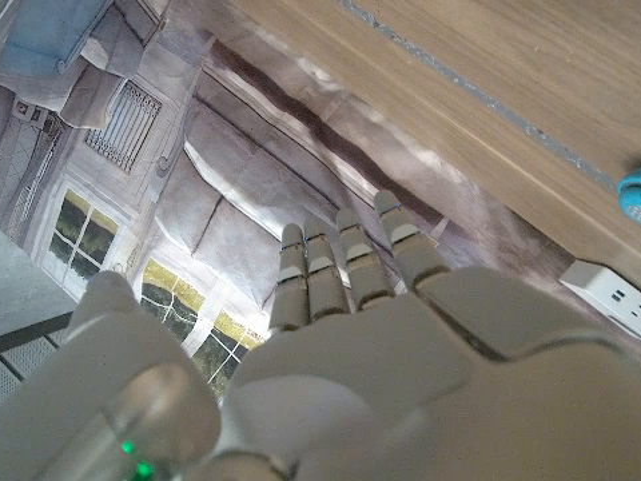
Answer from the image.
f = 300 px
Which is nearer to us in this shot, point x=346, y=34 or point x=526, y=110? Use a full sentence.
Between point x=346, y=34 and point x=526, y=110, the one more in the foreground is point x=526, y=110.
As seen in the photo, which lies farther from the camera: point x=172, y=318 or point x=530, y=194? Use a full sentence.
For point x=172, y=318 versus point x=530, y=194, the deeper object is point x=172, y=318.
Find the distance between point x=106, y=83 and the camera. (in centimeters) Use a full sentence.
Seen from the camera, point x=106, y=83 lies at a depth of 72.2 cm.
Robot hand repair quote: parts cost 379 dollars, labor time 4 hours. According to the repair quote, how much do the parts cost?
The parts cost 379 dollars.
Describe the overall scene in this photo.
A grey robotic hand reaches forward in a tilted view, with small green lights glowing near the bottom. Behind it is a printed picture of a building with windows and awnings, next to a wood-grain surface. A white power strip and part of a bright blue object are at the right edge.
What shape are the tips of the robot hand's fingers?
The fingertips are rounded.
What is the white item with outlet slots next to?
The wood-grain surface
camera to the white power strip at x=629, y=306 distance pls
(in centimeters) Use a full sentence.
The white power strip at x=629, y=306 appears at a camera distance of 48.2 cm.
